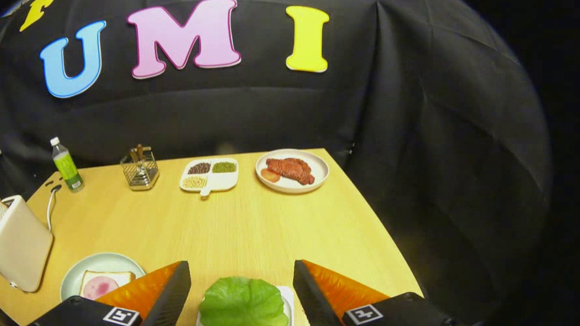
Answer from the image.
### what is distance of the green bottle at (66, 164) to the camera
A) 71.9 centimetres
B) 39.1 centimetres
B

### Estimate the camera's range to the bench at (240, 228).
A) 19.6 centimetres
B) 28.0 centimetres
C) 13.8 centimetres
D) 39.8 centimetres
D

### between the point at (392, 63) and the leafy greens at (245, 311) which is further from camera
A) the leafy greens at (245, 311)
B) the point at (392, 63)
B

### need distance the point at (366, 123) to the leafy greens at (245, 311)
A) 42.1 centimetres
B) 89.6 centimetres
B

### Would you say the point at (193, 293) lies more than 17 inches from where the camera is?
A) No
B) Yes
A

